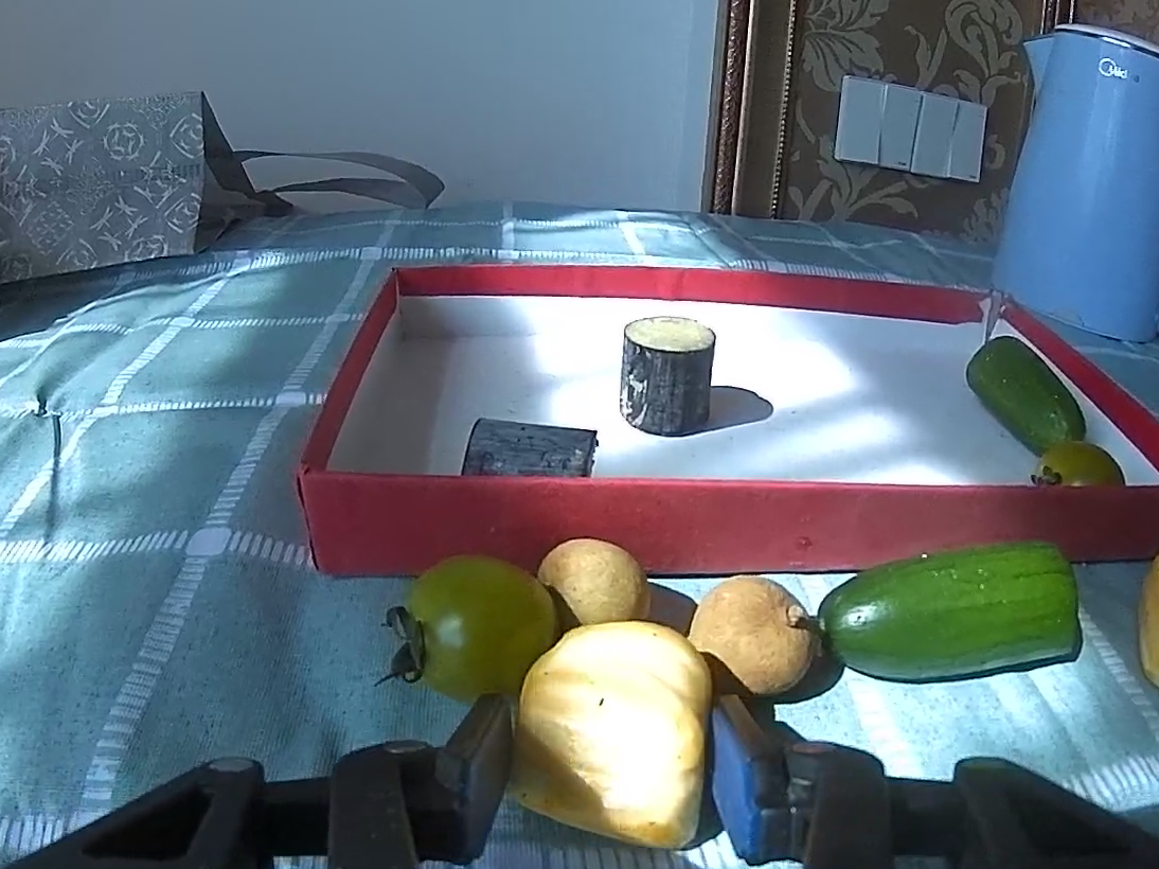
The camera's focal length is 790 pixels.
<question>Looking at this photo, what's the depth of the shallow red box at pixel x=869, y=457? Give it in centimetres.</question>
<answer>28.7 cm.</answer>
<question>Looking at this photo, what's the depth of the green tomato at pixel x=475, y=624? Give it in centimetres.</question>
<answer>16.5 cm.</answer>
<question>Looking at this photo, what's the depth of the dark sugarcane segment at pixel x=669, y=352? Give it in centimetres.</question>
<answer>26.6 cm.</answer>
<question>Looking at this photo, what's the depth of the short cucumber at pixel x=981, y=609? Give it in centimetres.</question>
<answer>18.0 cm.</answer>
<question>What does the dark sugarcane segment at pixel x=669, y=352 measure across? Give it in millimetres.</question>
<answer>31 mm.</answer>
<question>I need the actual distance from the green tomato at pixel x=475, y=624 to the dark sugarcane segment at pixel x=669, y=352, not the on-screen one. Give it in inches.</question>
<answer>5.4 in.</answer>
